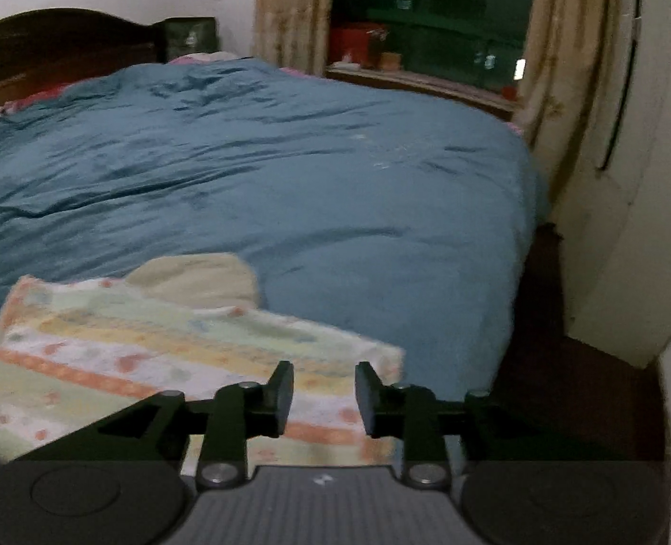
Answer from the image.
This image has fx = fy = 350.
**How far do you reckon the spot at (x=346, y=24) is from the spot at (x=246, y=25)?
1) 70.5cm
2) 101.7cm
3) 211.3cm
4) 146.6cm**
1) 70.5cm

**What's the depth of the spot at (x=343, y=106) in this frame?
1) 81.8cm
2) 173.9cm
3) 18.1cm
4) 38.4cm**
1) 81.8cm

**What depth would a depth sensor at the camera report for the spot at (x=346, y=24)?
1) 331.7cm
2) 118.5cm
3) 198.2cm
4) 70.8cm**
3) 198.2cm

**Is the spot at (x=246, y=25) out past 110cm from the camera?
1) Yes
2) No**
1) Yes

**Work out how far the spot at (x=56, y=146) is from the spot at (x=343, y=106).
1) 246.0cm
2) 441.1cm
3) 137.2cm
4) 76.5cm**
4) 76.5cm

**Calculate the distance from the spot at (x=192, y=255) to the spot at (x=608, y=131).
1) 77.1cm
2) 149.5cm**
2) 149.5cm

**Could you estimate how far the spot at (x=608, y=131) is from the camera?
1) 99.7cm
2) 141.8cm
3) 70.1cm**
1) 99.7cm

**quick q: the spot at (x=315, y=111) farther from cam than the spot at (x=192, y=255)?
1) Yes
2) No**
1) Yes

